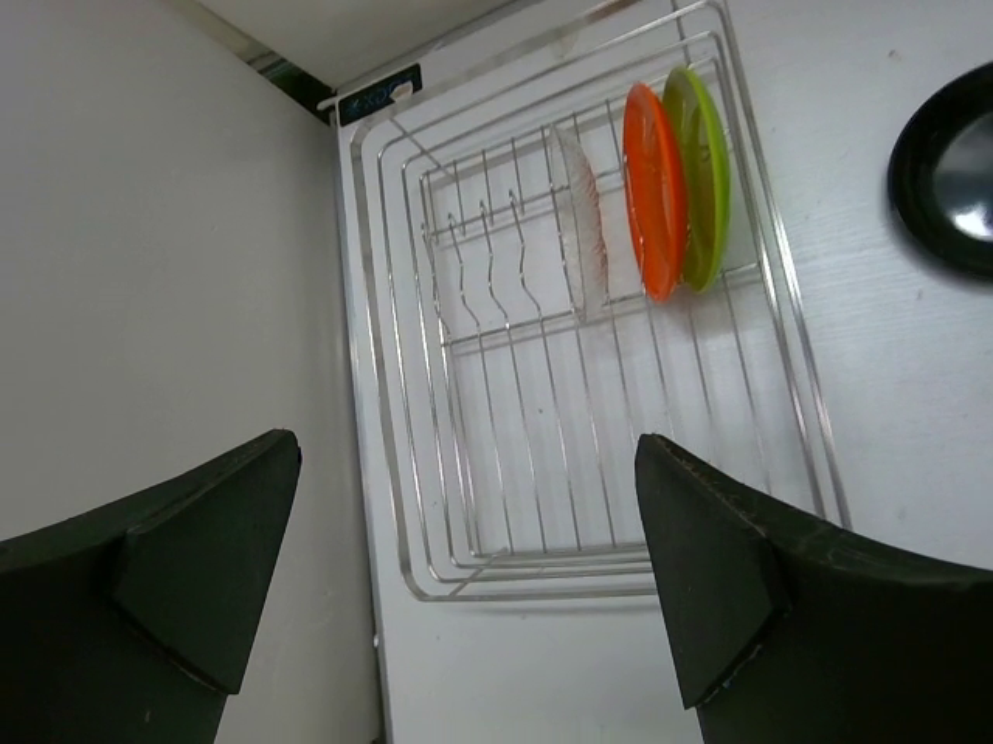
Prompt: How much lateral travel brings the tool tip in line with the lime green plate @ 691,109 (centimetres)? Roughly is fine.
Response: right 13 cm

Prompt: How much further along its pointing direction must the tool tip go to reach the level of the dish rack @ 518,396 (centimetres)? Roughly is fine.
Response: 25 cm

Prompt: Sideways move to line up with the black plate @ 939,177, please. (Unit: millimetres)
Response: right 314 mm

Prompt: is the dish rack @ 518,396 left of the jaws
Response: nope

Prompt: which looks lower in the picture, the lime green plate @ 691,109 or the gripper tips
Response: the gripper tips

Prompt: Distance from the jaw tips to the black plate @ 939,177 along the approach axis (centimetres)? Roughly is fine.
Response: 29 cm

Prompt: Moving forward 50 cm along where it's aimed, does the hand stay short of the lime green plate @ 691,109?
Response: nope

